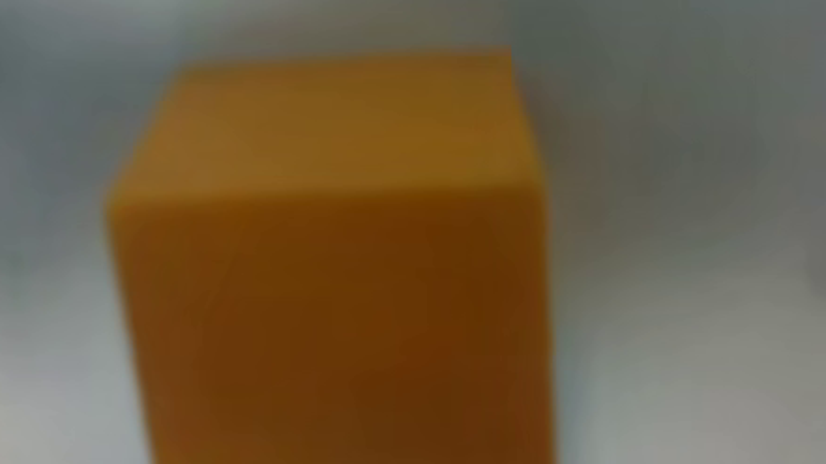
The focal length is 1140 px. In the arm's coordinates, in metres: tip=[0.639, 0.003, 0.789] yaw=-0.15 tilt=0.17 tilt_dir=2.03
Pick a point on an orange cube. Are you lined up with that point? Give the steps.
Orange cube: at (341, 275)
Spot straight below the gripper: (360, 360)
Error right in the picture ≈ -0.002 m
Error up in the picture ≈ 0.010 m
Picture right, in the arm's axes = (cos(yaw), sin(yaw)) = (cos(-0.15), sin(-0.15)) = (0.989, -0.149)
Picture up, in the arm's axes = (-sin(yaw), cos(yaw)) = (0.149, 0.989)
Move = error right * picture right + error up * picture up = -0.002 * (0.989, -0.149) + 0.010 * (0.149, 0.989) = (0.000, 0.010) m
Goal = tip + move = (0.639, 0.003) + (0.000, 0.010) = (0.639, 0.013) m
Length of the move = sqrt(0.000^2 + 0.010^2) = 0.010 m
Lined up (within 0.02 m)? 0.010 < 0.02, so yes
